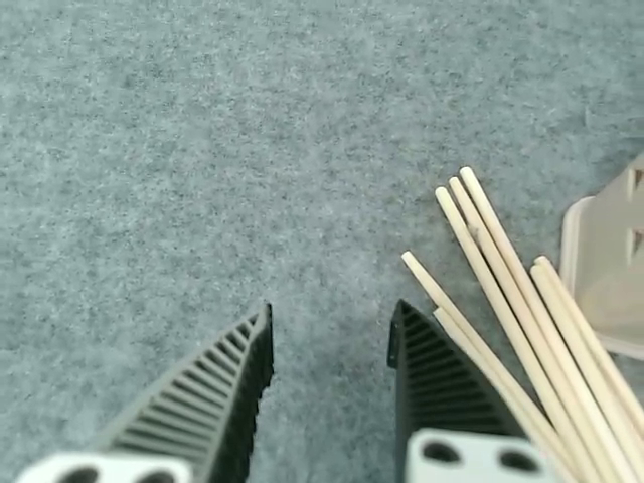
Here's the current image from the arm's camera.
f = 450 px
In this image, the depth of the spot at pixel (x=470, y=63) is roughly 246 mm.
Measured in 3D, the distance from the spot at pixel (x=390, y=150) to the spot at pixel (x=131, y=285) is 137 mm.
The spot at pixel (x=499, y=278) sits 190 mm from the camera.
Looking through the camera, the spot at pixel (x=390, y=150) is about 226 mm away.
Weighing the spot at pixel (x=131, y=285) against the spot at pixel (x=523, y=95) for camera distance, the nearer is the spot at pixel (x=131, y=285).
